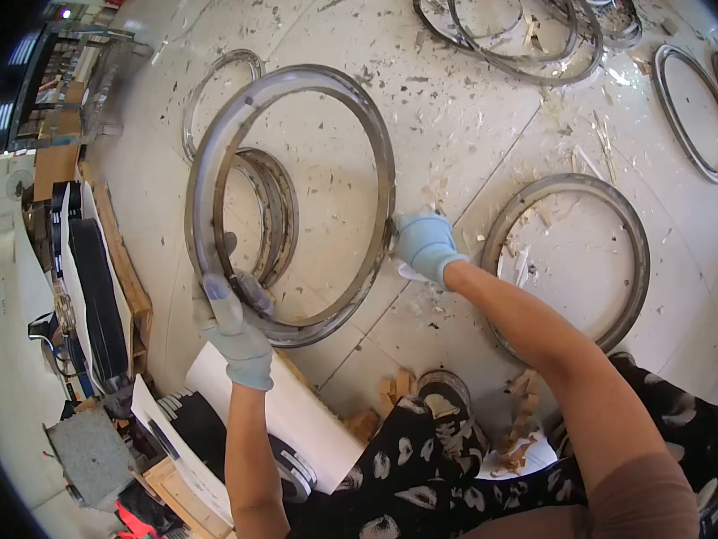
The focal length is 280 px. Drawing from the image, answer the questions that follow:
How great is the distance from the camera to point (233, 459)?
0.244 metres

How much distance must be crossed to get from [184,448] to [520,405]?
0.787 metres

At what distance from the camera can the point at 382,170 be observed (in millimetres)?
434

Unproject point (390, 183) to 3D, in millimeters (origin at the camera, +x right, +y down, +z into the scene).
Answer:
(52, -146, 453)

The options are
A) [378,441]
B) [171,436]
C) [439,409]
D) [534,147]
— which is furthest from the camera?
[171,436]

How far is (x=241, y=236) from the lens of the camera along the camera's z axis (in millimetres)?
637

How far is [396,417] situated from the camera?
1.127ft

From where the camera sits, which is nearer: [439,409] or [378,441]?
[378,441]

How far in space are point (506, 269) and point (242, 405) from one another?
435 millimetres

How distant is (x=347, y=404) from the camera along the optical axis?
0.602 meters

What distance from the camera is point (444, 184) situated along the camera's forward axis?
440 millimetres

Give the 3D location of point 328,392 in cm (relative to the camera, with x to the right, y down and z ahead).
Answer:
(-7.5, 29.3, 61.5)

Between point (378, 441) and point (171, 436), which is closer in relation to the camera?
point (378, 441)

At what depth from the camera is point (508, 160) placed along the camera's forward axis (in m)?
0.387

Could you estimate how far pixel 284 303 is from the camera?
2.031 ft

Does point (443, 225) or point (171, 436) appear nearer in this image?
point (443, 225)

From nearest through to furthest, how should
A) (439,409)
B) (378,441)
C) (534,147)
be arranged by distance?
(378,441)
(534,147)
(439,409)

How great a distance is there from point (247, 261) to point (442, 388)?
1.719ft

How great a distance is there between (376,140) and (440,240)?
18.7cm

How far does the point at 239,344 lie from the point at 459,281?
0.857 feet

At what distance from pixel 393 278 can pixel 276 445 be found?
501mm

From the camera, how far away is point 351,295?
1.362 feet

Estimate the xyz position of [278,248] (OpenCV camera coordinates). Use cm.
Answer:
(-17.1, -4.5, 56.9)
